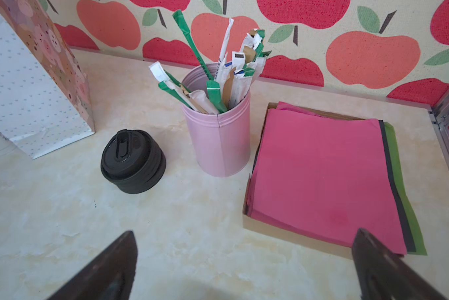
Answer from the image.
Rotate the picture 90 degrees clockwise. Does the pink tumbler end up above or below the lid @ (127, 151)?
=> below
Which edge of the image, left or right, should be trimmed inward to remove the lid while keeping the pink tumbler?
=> left
